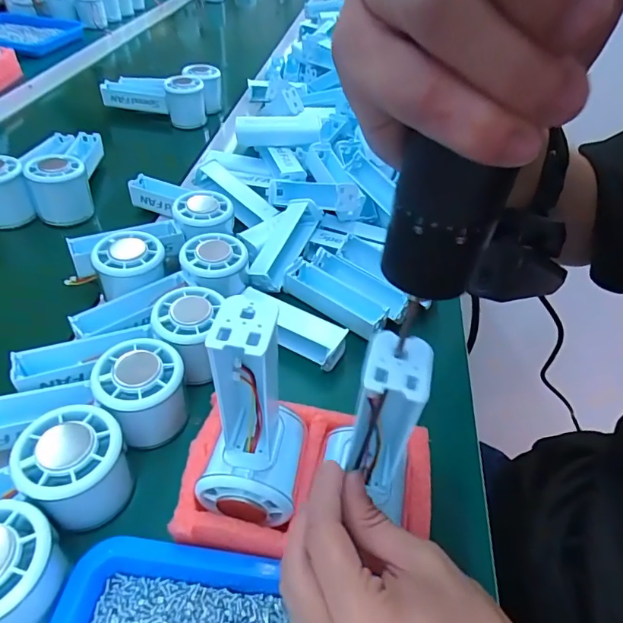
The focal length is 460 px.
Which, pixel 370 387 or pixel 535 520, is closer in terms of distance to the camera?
pixel 370 387

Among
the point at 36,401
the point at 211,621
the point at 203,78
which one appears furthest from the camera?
the point at 203,78

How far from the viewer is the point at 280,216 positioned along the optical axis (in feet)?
1.609

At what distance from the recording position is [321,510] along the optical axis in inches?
7.90

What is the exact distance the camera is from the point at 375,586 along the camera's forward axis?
0.175m

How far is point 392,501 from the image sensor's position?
9.79 inches

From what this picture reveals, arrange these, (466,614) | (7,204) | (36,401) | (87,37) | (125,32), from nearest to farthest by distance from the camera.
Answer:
(466,614) → (36,401) → (7,204) → (87,37) → (125,32)

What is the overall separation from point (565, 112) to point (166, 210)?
471 mm

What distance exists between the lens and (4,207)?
487 mm

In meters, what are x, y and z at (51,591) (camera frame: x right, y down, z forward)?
(-0.140, 0.150, 0.247)

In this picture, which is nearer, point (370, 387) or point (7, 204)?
point (370, 387)

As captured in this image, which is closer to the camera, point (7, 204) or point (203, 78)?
point (7, 204)

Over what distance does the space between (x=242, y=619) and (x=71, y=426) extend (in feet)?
0.475

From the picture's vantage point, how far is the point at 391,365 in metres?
0.188

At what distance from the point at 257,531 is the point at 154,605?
0.068 metres

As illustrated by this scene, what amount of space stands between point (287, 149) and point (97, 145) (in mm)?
255

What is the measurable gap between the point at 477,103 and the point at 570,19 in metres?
0.022

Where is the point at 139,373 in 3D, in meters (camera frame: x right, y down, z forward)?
(-0.111, 0.040, 0.298)

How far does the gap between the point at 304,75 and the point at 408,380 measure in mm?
772

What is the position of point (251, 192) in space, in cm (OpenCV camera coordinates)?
(-6.7, -13.4, 51.8)

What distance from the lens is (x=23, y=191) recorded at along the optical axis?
0.485 metres

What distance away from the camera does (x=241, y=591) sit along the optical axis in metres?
0.259

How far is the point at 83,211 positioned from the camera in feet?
1.700
